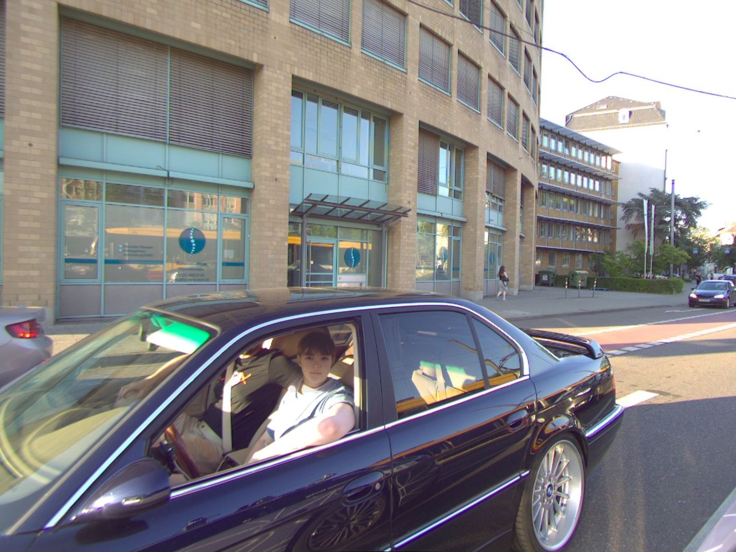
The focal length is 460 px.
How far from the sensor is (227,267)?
519 inches

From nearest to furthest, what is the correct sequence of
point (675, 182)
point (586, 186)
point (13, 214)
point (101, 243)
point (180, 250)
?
point (13, 214) < point (101, 243) < point (180, 250) < point (675, 182) < point (586, 186)

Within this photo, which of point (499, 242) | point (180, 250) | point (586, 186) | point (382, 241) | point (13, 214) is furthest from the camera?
point (586, 186)

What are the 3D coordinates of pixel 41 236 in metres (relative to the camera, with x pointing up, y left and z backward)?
(0.83, 7.05, -10.17)

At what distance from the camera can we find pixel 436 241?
63.1 feet

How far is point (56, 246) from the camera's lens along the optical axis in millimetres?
10853

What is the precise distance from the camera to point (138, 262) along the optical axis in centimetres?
1191

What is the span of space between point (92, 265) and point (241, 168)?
178 inches

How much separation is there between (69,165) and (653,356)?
13.1 m

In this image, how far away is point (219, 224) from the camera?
13.0 metres

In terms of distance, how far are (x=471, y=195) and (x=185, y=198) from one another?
479 inches

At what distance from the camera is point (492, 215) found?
23.7 m

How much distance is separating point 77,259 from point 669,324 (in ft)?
54.8

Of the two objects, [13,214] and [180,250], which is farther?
[180,250]

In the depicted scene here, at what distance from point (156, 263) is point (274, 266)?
3015mm

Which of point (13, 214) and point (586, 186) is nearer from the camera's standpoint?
point (13, 214)

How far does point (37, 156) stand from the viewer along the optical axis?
1007 cm

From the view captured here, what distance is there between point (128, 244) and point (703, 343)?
45.4 feet

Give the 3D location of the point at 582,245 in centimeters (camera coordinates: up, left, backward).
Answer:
(342, -2528, -5270)

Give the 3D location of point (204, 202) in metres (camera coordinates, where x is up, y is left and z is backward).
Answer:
(2.39, 5.48, -15.55)

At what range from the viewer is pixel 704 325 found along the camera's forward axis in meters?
13.5

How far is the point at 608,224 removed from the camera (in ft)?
181

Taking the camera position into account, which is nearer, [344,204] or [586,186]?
[344,204]
